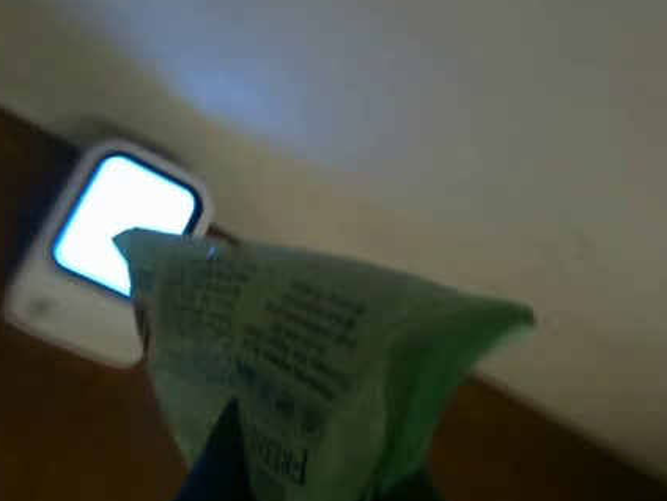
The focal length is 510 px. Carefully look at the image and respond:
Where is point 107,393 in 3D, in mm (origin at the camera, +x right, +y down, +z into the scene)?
(-158, 99, 348)

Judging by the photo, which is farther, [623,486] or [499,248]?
[623,486]

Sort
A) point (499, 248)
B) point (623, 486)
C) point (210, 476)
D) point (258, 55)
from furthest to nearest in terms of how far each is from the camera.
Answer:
point (623, 486) > point (499, 248) > point (258, 55) > point (210, 476)

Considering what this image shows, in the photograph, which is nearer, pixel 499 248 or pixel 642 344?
pixel 499 248

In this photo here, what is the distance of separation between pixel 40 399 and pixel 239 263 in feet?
1.027

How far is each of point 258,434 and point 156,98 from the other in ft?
1.047

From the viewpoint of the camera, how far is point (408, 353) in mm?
63

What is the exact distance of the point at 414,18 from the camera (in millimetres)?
252

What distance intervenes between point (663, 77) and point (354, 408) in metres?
0.257

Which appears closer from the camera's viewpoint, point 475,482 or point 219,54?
point 219,54

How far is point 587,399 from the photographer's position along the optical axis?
515 mm

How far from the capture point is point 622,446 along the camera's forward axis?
1.879 ft

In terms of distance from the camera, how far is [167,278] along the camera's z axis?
3.89 inches

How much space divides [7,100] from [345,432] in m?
0.435

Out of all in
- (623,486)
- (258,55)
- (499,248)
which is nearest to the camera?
(258,55)

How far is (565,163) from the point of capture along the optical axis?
301 millimetres

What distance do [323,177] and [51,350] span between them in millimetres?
224

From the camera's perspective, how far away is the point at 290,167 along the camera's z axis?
0.363m

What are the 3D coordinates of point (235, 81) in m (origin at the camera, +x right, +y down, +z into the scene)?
(-0.061, -0.105, 0.312)

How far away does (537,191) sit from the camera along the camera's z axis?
12.73 inches

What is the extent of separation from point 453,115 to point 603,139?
3.11 inches

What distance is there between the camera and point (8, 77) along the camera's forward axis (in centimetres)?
36.2

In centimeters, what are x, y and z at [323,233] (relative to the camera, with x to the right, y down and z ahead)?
(-0.9, -1.4, 41.9)
